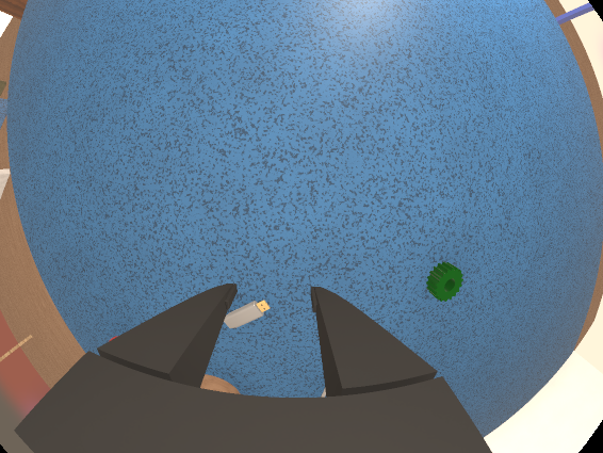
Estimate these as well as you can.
lens-to-gear @ (440, 279) distance	14.9 centimeters
nearer the camera, pixel (531, 282) or pixel (94, 127)	pixel (94, 127)
measured depth of the plug @ (246, 313)	15.6 centimeters
the plug @ (246, 313) to the gear @ (440, 279) straight line	14.7 centimeters
depth reading for pixel (502, 114)	13.7 centimeters
measured distance pixel (489, 170) to pixel (531, 282)	17.3 centimeters
pixel (91, 118) depth	12.5 centimeters
